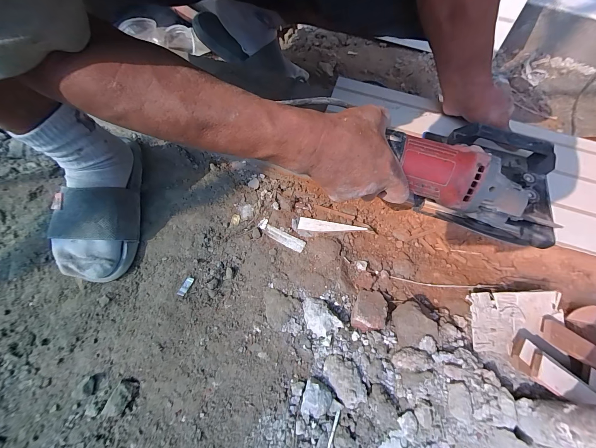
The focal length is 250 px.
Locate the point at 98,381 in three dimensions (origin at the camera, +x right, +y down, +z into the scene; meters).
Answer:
(-0.254, 0.201, 0.320)

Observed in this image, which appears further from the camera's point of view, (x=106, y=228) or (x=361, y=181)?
(x=106, y=228)

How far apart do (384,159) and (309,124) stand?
8.2cm

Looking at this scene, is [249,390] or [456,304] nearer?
[249,390]

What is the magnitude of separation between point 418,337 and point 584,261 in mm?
341

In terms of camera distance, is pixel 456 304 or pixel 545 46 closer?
pixel 456 304

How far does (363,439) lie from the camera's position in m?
0.30

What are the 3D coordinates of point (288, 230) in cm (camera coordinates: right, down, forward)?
(-1.6, 1.0, 43.3)

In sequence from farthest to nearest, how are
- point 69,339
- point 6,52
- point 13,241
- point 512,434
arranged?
point 13,241, point 69,339, point 512,434, point 6,52

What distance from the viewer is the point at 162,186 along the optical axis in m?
0.45

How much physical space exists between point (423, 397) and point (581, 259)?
14.71 inches

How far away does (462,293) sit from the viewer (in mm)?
375

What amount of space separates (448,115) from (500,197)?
209 millimetres

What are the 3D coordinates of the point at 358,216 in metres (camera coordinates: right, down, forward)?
(0.106, -0.013, 0.439)

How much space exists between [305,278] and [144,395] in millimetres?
253

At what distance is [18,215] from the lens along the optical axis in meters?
0.40

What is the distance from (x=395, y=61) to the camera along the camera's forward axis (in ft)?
2.16

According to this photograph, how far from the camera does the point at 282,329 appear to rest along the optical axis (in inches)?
13.65

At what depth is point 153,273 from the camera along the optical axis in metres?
0.38

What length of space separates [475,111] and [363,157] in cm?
24.9

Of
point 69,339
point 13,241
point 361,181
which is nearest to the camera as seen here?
point 361,181

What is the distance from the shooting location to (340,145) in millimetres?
225

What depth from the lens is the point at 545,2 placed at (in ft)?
2.19
